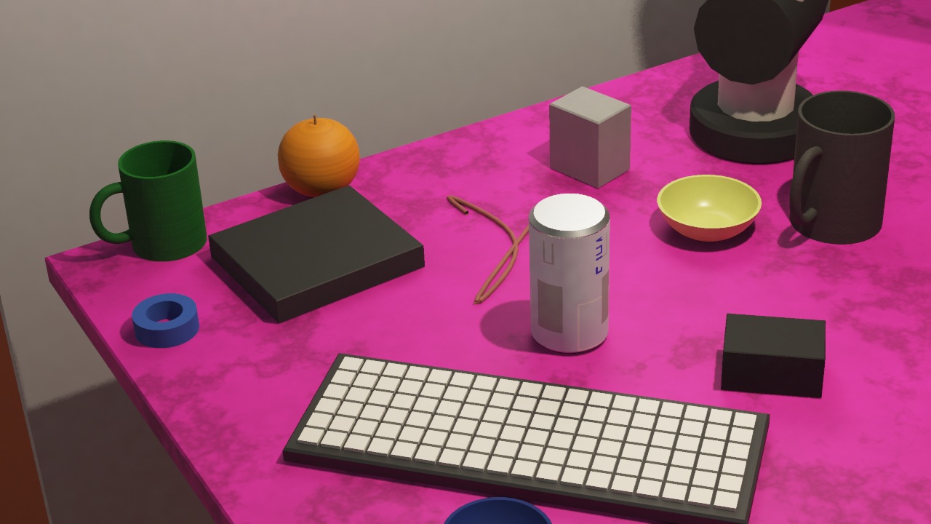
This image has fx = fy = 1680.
I'm curious how wide the can near (569, 273) is.
Answer: Probably around 0.06 metres.
How wide should I open the fingers to get around the roll of tape near (168, 330)?
Answer: 0.05 metres
How long would the can near (569, 273) be if I held it up to a ruler?
Answer: I'd put the can near (569, 273) at 0.13 metres.
